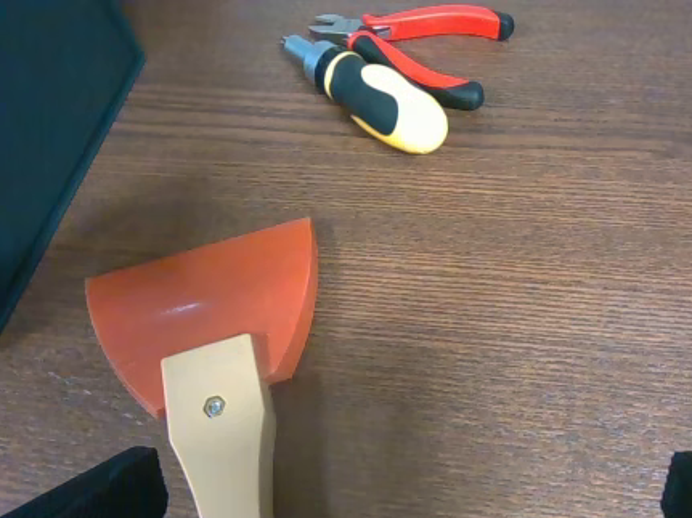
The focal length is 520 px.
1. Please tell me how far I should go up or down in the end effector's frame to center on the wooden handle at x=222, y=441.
down by 4.9 centimeters
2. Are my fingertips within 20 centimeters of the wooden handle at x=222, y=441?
yes
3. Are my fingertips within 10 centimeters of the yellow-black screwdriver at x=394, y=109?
no
